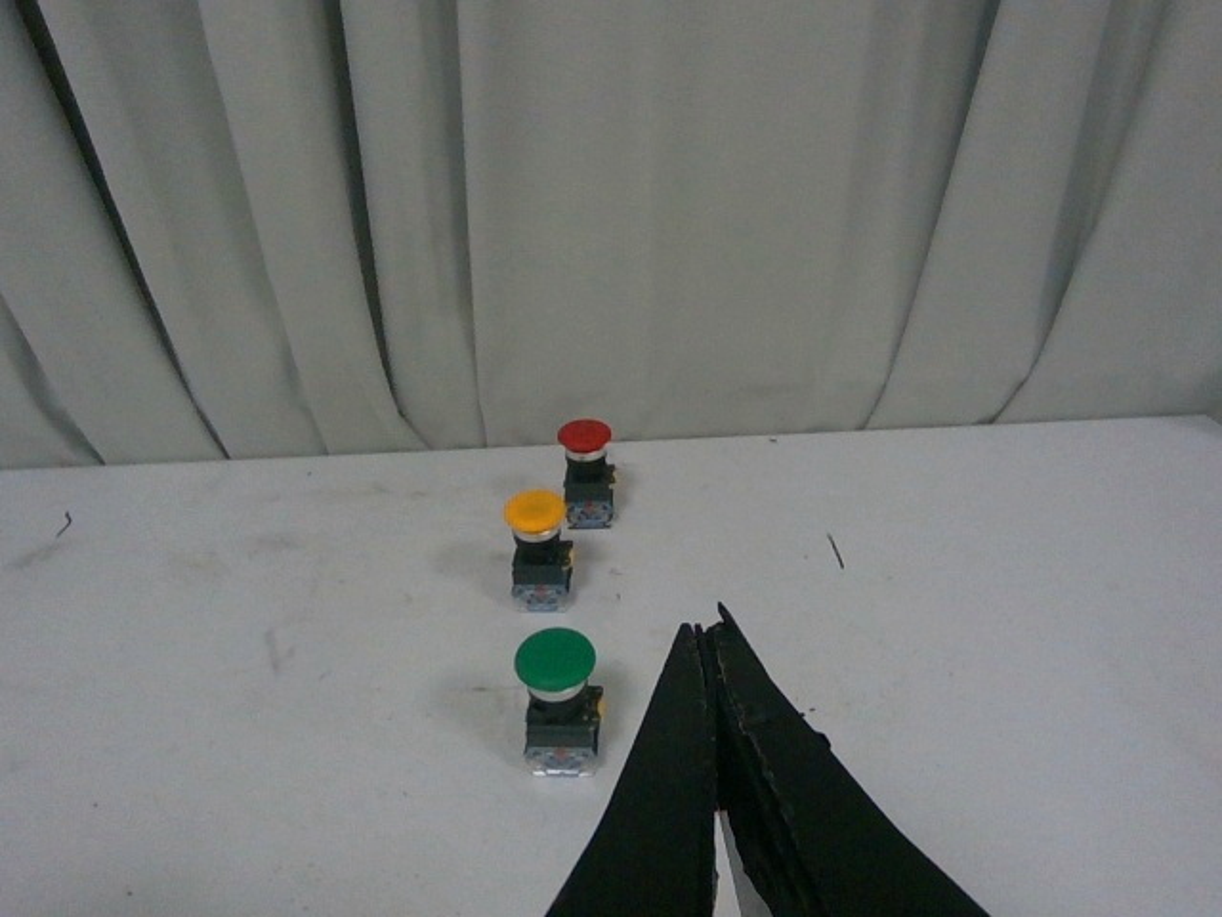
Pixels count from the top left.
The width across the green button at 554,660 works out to 37 millimetres.
